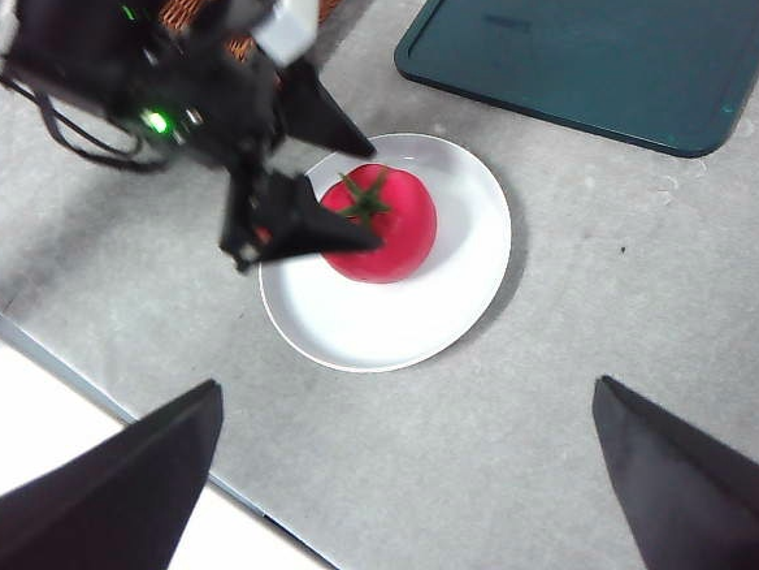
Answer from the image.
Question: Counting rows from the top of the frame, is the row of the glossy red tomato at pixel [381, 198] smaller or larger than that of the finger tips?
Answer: The row number is smaller for the glossy red tomato at pixel [381, 198].

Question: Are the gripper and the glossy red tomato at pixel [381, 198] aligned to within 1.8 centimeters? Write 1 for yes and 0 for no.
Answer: 0

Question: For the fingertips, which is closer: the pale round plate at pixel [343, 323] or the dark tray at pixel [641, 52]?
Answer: Pretty sure it's the pale round plate.

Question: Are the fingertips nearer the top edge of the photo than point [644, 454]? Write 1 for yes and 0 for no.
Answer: 1.

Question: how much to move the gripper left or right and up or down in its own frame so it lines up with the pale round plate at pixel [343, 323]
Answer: The alignment correction needed for the pale round plate at pixel [343, 323] in gripper coordinates is 4.5 centimeters left and 12.0 centimeters down.

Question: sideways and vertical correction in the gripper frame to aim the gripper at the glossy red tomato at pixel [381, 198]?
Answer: The in-plane displacement from the gripper axis to the glossy red tomato at pixel [381, 198] amounts to 1.7 centimeters left and 2.8 centimeters down.

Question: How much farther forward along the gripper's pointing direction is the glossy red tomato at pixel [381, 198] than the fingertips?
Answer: The glossy red tomato at pixel [381, 198] is 25.3 centimeters ahead.

